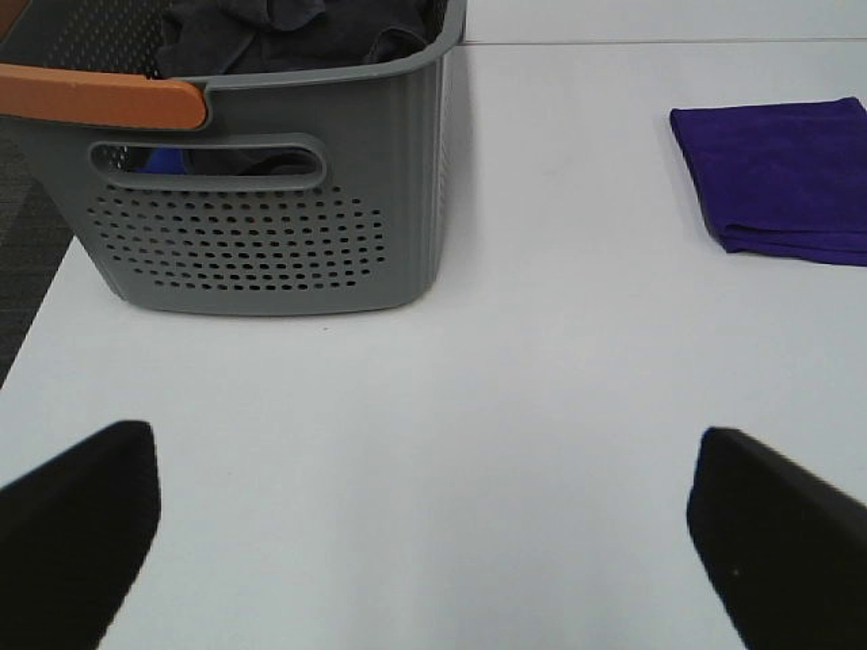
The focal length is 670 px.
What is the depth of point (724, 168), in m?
0.538
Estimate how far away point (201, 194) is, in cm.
37.3
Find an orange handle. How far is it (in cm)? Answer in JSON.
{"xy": [102, 95], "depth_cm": 31.2}
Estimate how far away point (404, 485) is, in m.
0.384
